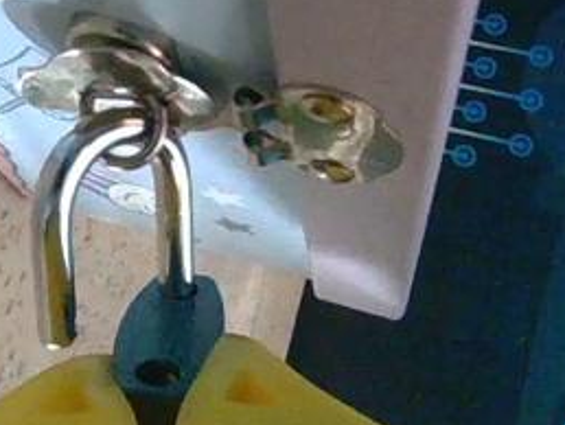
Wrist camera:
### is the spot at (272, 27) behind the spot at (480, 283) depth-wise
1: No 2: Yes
1

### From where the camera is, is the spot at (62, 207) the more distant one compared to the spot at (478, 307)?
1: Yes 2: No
2

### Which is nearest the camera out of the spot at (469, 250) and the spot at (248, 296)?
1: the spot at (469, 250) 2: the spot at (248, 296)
2

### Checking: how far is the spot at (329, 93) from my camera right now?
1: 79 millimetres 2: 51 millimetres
1

